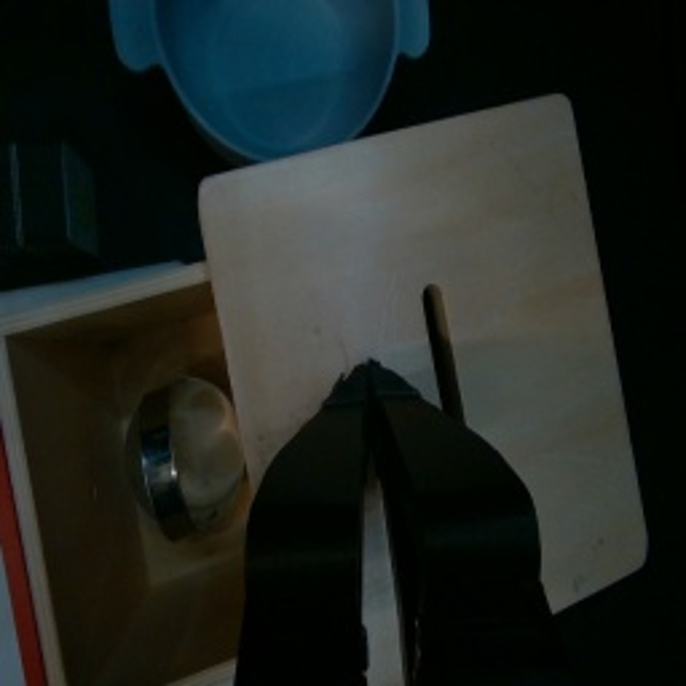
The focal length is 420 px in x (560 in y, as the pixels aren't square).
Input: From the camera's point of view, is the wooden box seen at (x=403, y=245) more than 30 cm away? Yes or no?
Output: No.
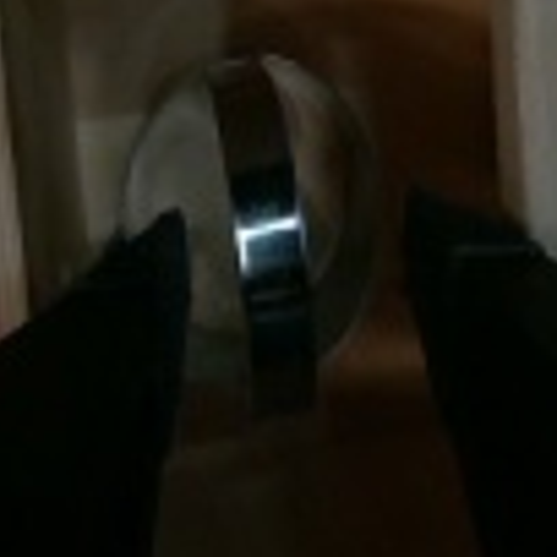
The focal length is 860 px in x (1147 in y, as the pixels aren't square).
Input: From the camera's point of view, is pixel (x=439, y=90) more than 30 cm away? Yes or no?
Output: No.
